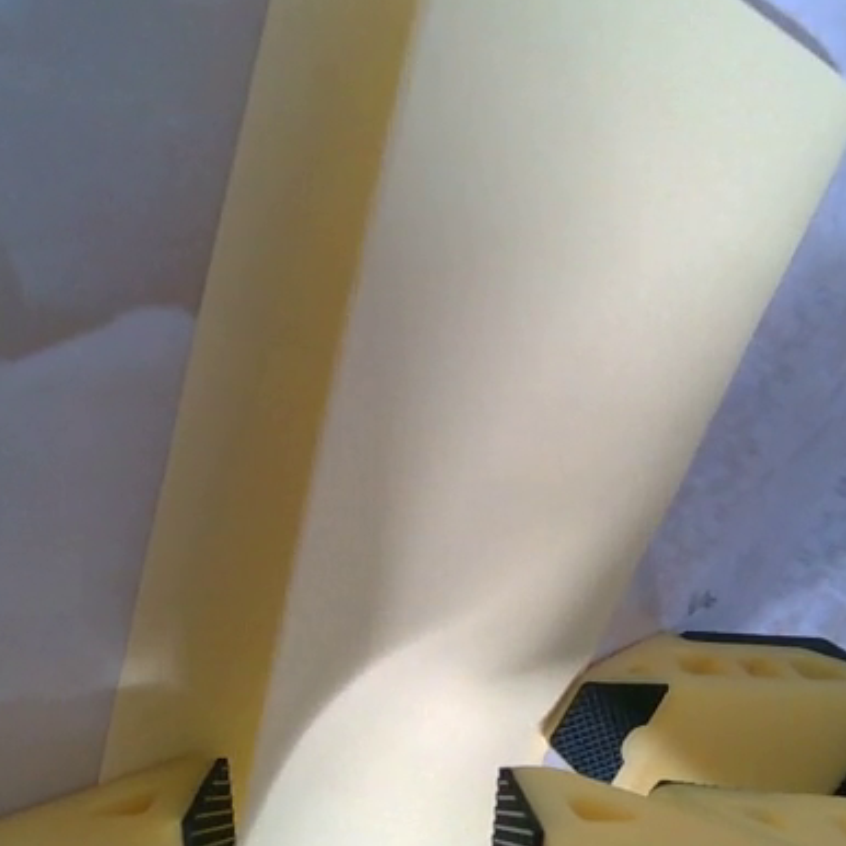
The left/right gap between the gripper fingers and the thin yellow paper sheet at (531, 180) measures 16 mm right.
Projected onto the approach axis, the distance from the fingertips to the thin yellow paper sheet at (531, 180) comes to 19 mm.
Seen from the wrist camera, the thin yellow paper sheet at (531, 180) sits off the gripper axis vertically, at 62 mm up.
